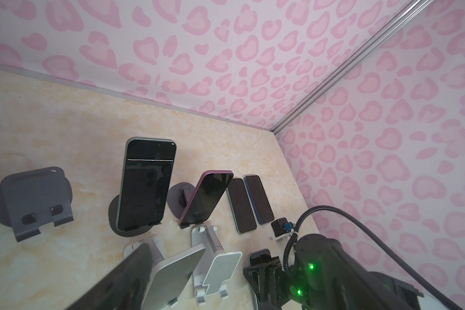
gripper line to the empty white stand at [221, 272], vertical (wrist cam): 252 mm down
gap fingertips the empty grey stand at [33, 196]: 317 mm
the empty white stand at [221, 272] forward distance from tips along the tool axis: 146 mm
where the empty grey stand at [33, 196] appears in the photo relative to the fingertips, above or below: above
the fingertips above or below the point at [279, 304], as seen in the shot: above
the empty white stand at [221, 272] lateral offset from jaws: 27 mm left
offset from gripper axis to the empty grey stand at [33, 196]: 276 mm left and 74 mm down
